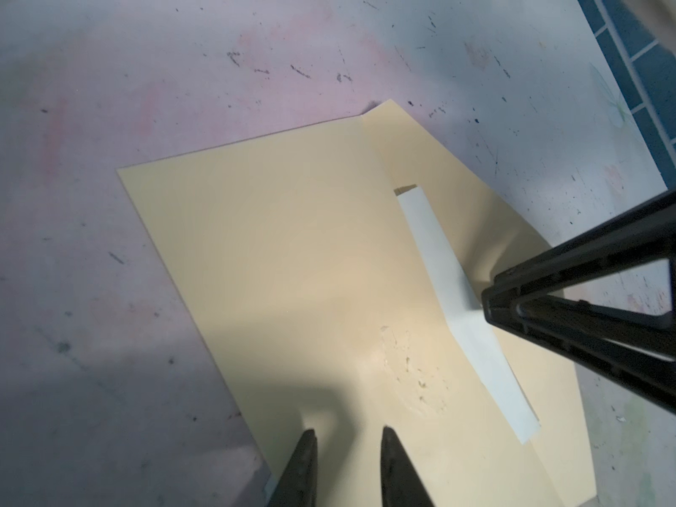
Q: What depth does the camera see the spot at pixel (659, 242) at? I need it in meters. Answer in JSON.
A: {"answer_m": 0.078}
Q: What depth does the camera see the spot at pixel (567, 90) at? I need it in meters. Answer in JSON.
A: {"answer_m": 0.299}
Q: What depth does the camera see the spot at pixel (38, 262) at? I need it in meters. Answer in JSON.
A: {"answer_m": 0.084}
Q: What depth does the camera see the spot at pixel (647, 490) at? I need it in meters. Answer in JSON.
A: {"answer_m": 0.168}
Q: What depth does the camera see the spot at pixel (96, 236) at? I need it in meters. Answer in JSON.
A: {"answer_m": 0.092}
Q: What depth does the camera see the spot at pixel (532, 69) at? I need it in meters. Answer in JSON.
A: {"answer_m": 0.276}
